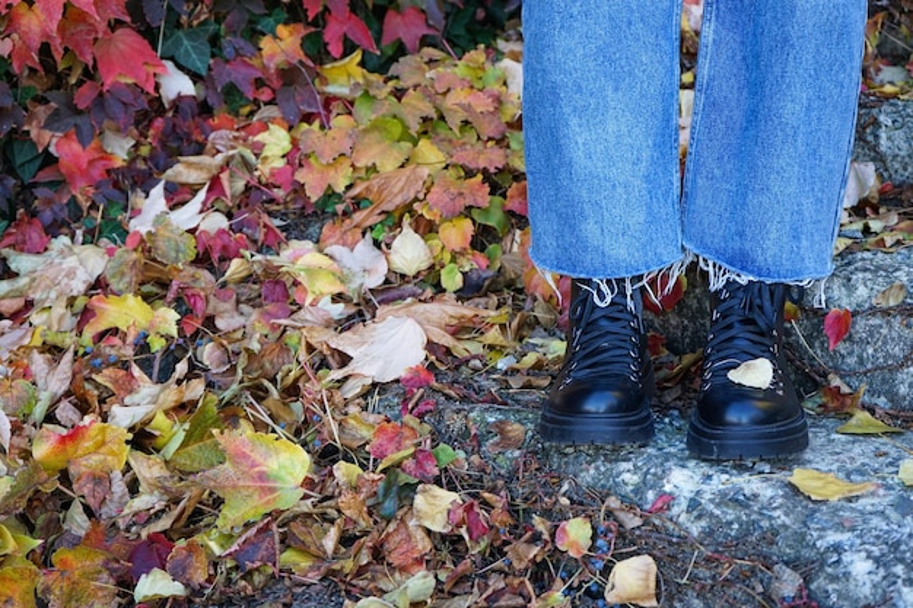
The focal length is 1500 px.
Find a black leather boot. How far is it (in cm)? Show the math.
Location: (747, 395)
Opposite edges: (746, 457), (750, 282)
Size in the image = √((750 - 746)² + (457 - 282)²) = 175 px
Actual size ≈ 15.6 cm
Depth = focal length · actual size / size in the image = 1500 · 15.6 / 175 = 133.7 cm
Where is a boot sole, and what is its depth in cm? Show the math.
Location: (747, 441)
Opposite edges: (687, 442), (807, 438)
Size in the image = √((807 - 687)² + (442 - 438)²) = 120 px
Actual size ≈ 10.5 cm
Depth = focal length · actual size / size in the image = 1500 · 10.5 / 120 = 131.2 cm
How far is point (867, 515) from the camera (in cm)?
124.5
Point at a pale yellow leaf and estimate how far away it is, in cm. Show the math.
Location: (381, 349)
Opposite edges: (327, 376), (426, 338)
Size in the image = √((426 - 327)² + (376 - 338)²) = 106 px
Actual size ≈ 11.1 cm
Depth = focal length · actual size / size in the image = 1500 · 11.1 / 106 = 157.1 cm
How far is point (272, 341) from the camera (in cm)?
161.5
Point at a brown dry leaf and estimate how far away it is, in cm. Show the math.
Location: (436, 318)
Opposite edges: (378, 311), (492, 315)
Size in the image = √((492 - 378)² + (315 - 311)²) = 114 px
Actual size ≈ 12.4 cm
Depth = focal length · actual size / size in the image = 1500 · 12.4 / 114 = 163.2 cm
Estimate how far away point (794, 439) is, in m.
1.33
